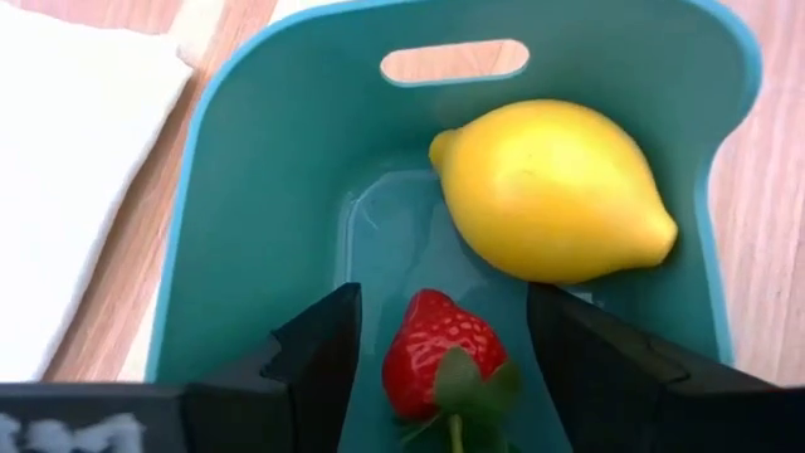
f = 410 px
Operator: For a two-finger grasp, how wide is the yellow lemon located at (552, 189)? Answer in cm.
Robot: approximately 4.4 cm
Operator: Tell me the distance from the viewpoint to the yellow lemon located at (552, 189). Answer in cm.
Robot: approximately 8.5 cm
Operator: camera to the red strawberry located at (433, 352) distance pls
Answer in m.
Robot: approximately 0.093 m
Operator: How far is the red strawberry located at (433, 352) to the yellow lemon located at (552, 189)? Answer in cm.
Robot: approximately 4.5 cm
